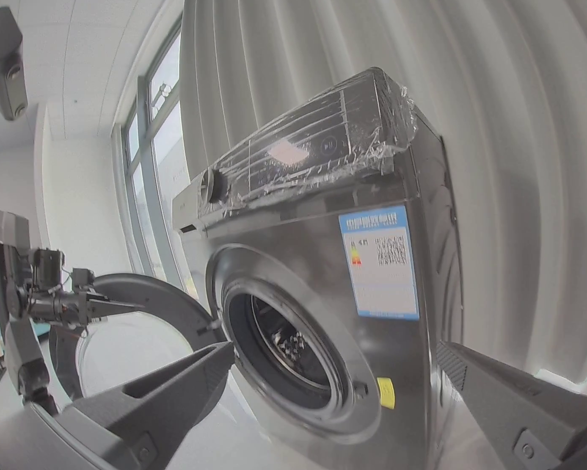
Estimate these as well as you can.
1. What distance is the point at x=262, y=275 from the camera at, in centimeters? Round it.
34
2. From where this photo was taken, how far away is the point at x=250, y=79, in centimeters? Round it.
79
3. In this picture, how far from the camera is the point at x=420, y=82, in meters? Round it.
0.44
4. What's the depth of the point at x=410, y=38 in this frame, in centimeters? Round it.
39
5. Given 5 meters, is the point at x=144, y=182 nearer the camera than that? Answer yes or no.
Yes
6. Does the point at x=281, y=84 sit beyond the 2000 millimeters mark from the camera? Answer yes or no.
No
